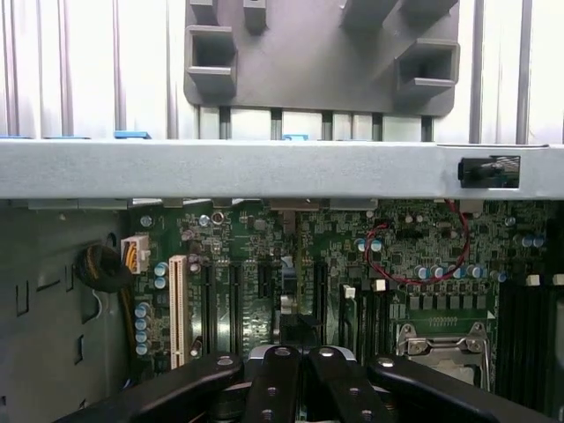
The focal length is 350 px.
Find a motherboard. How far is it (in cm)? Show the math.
Location: (243, 264)
Edges: (134, 289), (498, 295)
Size in the image = sqrt((498 - 134)^2 + (295 - 289)^2) = 364 px
Physical size: about 27.3 cm
Distance from the camera = focal length * physical size / size in the image = 350 * 27.3 / 364 = 26.2 cm
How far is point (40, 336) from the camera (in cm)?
16.0
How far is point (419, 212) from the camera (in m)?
0.256
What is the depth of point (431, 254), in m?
0.259
